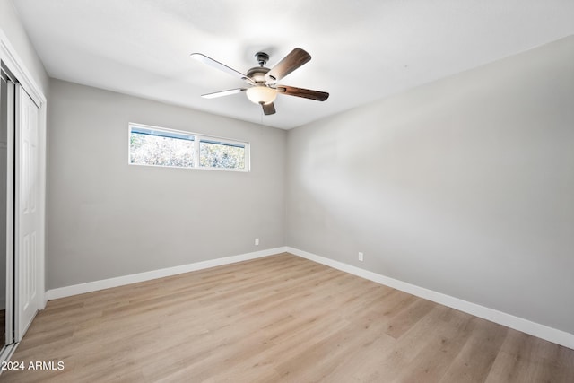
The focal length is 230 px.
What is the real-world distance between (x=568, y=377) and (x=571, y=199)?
1341 millimetres

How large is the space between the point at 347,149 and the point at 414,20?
6.79ft

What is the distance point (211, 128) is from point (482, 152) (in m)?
3.71

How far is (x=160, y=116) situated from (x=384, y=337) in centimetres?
391

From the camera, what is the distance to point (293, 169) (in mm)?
4770

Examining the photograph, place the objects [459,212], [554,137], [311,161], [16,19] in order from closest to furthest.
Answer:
[16,19], [554,137], [459,212], [311,161]

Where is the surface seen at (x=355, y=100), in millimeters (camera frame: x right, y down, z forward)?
(991, -1321, 3344)

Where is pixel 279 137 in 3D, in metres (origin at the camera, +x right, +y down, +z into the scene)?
(-0.16, -1.13, 4.85)

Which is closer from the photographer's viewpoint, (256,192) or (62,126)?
(62,126)

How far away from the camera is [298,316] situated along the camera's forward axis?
2.40 m

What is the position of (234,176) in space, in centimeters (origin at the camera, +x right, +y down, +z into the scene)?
(-95, -28, 420)

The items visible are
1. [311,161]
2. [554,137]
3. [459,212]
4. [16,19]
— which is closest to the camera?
[16,19]

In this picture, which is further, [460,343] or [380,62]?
[380,62]

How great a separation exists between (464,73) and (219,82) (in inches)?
109

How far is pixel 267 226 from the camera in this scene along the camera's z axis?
465cm

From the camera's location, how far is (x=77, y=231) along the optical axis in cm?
285

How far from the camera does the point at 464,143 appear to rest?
2535mm

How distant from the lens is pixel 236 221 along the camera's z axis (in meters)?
4.21

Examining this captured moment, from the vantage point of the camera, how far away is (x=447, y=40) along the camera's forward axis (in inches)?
79.7

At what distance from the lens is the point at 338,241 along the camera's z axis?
3.88 metres

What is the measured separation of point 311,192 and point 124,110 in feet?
10.4

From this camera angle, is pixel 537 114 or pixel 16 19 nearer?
pixel 16 19

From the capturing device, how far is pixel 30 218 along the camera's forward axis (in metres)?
2.15
